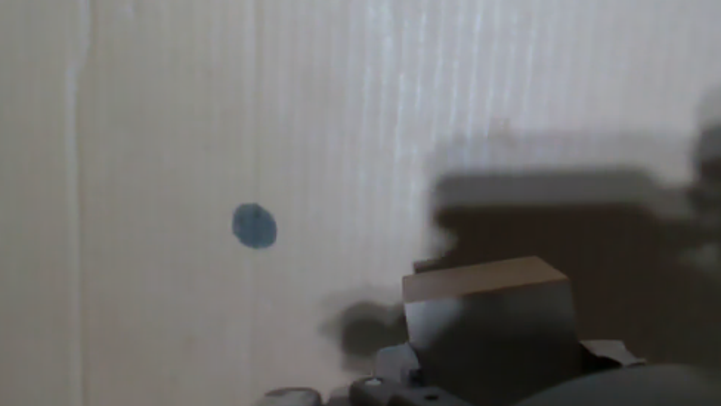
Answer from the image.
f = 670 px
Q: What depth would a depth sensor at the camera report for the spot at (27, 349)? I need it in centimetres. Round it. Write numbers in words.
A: thirty-five centimetres
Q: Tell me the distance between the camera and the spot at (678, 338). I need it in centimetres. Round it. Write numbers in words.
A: thirty centimetres
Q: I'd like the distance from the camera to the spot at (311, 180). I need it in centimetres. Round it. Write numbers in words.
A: thirty-one centimetres
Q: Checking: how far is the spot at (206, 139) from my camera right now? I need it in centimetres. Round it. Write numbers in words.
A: thirty-two centimetres
